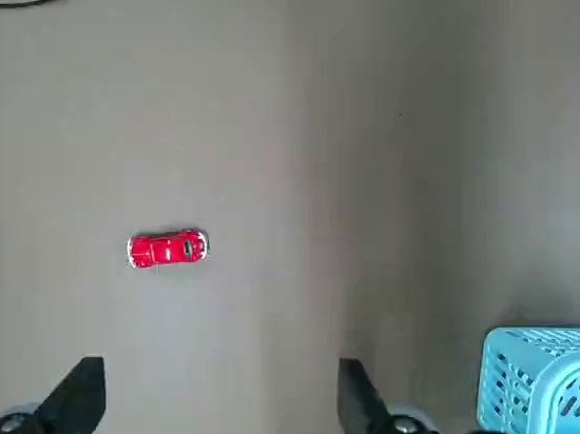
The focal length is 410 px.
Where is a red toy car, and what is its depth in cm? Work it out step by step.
Pixel: (186, 245)
Edge pixels: (128, 252), (208, 244)
Span in pixels = sqrt((208 - 128)**2 + (252 - 244)**2) = 80 px
Real span ~ 11.7 cm
Depth = focal length * real span / span in pixels = 410 * 11.7 / 80 = 60.0 cm
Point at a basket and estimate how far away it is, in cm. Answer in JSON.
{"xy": [530, 367], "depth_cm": 51.2}
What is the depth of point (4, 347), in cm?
64.4
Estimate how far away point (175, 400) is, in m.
0.653
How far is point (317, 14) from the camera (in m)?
0.572
